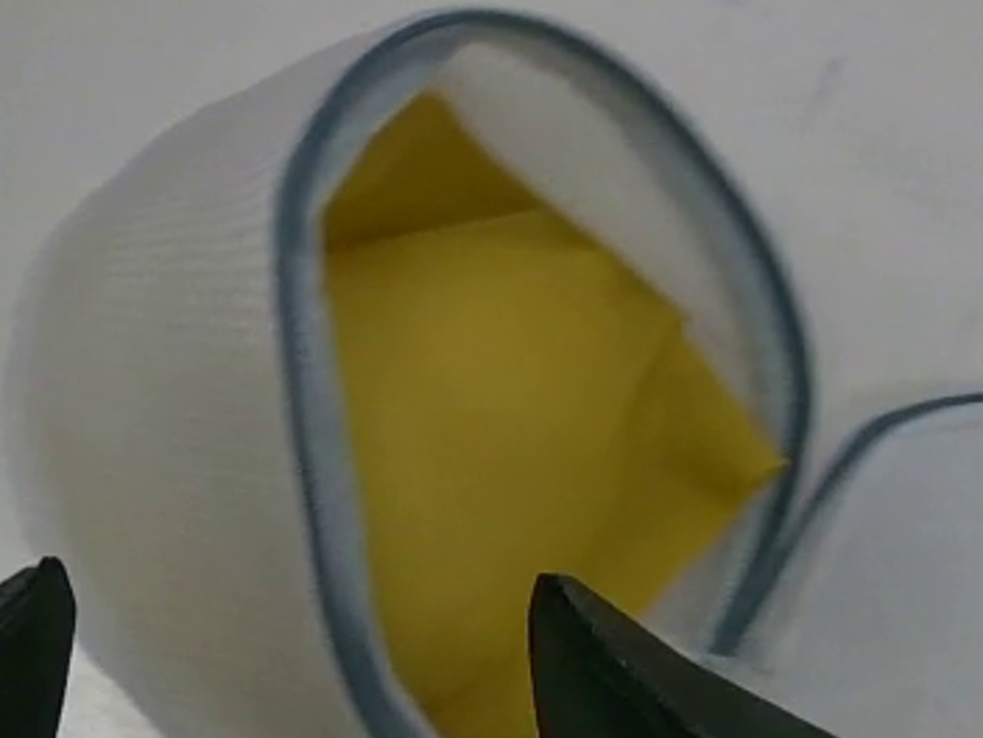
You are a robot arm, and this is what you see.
Along the approach vector, what's the offset from the TCP to the bag located at x=529, y=401? Measure in cm. Roughly is fine. Format: JSON -> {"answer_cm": 9}
My fingers vs the bag located at x=529, y=401: how far apart, left to right? Measure in cm. Roughly is fine. Format: JSON Use signs: + is right. -> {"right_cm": 5}
